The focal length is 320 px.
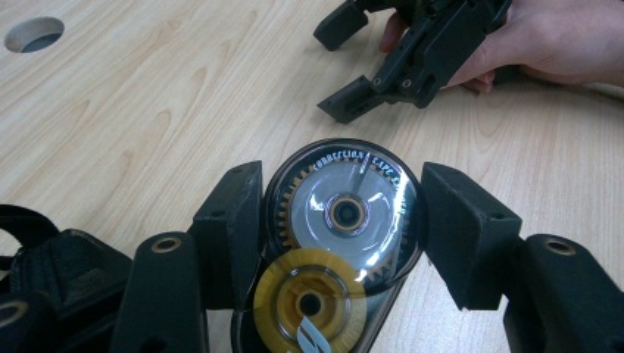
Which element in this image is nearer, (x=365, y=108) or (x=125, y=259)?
(x=125, y=259)

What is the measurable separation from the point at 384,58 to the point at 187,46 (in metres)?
0.17

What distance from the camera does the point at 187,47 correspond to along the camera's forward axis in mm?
275

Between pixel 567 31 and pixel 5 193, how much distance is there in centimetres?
36.1

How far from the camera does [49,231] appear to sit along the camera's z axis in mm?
141

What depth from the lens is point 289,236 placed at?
3.57 inches

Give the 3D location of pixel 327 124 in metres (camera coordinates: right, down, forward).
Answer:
(0.011, -0.039, 0.234)

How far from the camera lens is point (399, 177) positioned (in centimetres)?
9.3

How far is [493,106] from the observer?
242mm

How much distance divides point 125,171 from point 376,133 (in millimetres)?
175

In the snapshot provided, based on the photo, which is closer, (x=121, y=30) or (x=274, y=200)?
(x=274, y=200)

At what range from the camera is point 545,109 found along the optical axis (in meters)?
0.24

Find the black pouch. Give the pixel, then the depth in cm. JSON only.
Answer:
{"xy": [50, 265], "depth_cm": 12.1}

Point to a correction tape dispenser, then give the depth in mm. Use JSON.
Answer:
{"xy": [342, 243], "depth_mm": 89}

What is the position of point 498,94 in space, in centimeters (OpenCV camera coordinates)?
(14.5, -6.4, 24.8)

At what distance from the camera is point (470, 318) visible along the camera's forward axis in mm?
170

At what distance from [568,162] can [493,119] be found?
0.183 ft

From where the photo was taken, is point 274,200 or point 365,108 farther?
point 365,108

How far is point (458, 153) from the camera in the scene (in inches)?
8.69
